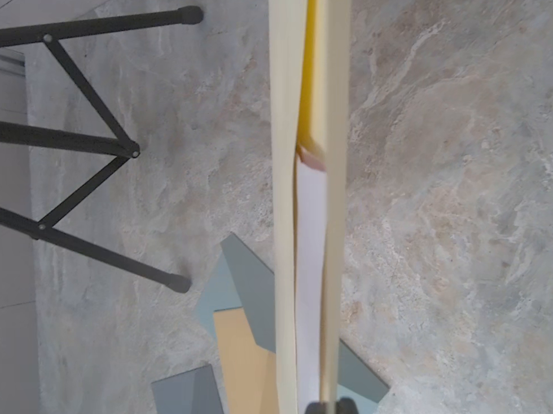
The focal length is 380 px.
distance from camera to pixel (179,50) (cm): 48.4
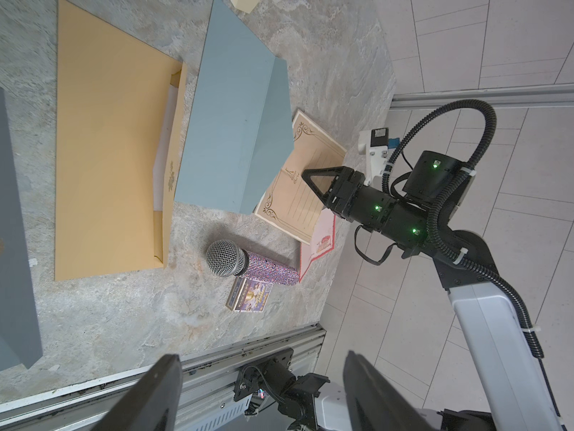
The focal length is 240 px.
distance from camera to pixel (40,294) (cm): 19.6
